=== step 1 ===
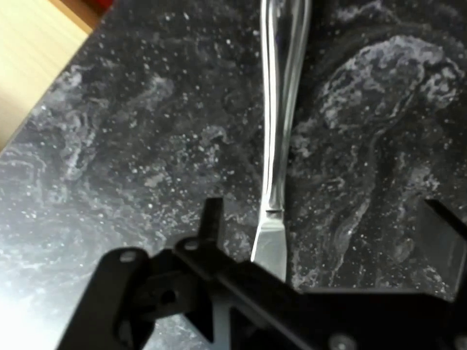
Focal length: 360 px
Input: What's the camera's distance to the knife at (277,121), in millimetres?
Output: 164 mm.
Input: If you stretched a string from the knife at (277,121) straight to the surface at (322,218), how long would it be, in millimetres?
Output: 60 mm.
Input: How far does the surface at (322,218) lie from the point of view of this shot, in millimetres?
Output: 187 mm.
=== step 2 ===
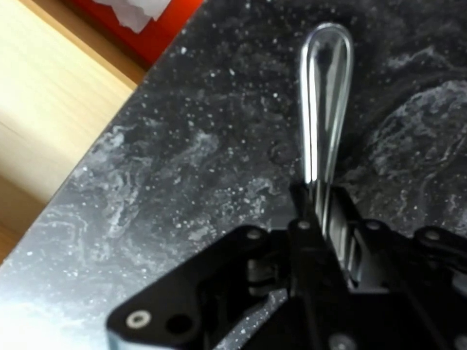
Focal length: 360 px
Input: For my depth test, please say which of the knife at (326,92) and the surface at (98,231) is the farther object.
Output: The surface at (98,231).
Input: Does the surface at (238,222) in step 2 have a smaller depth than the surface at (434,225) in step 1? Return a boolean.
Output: False
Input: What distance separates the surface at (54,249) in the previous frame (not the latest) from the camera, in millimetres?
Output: 199 mm.
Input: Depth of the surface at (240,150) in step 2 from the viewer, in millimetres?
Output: 163 mm.
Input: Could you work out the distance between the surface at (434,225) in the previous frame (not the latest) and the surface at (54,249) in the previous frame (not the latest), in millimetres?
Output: 188 mm.
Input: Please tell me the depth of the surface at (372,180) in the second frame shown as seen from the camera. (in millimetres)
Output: 166 mm.
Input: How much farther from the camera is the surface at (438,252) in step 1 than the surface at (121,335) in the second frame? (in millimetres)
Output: 58 mm.
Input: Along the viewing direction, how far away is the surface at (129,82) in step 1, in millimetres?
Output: 169 mm.
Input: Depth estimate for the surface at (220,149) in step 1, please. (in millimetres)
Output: 177 mm.
